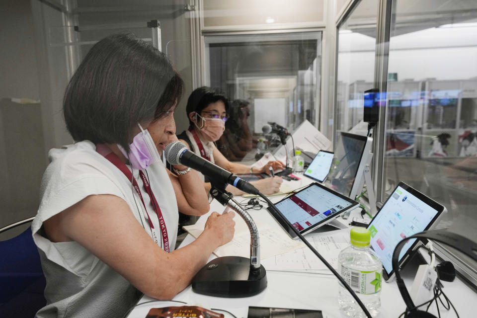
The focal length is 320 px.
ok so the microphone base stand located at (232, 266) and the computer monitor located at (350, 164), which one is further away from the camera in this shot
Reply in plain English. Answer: The computer monitor.
